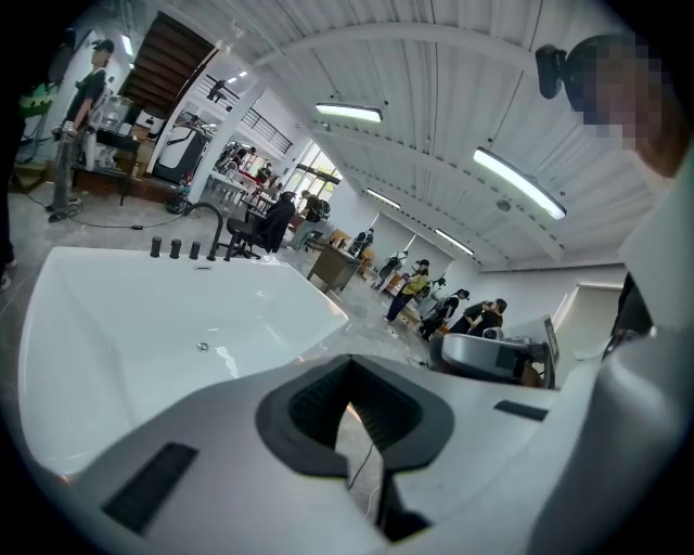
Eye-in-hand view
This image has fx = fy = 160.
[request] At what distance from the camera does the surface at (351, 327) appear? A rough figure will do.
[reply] 2.2 m
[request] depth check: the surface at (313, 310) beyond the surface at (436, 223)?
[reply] no
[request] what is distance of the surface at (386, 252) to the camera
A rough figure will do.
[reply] 4.5 m
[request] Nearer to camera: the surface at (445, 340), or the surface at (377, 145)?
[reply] the surface at (445, 340)
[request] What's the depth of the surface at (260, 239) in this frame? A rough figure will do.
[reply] 1.7 m
